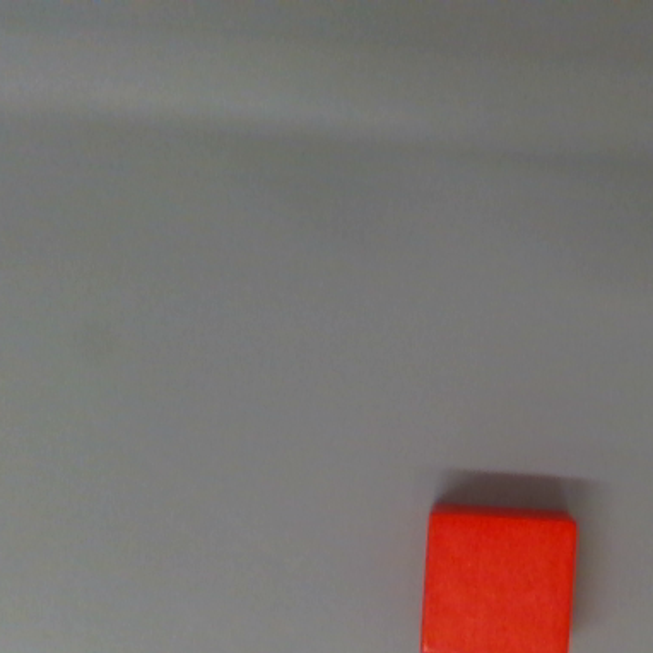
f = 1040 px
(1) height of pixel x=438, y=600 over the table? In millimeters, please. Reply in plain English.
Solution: It's 20 millimeters up.
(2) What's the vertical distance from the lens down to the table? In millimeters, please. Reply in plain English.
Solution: The camera is at 326 millimeters.
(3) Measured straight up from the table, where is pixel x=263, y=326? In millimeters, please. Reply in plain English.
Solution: Its height is 0 millimeters.
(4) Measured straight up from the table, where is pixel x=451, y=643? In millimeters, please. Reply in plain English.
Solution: It's 21 millimeters up.
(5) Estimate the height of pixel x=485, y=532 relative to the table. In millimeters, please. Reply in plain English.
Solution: Its height is 19 millimeters.
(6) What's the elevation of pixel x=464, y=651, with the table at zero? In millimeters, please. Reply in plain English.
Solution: It's 22 millimeters up.
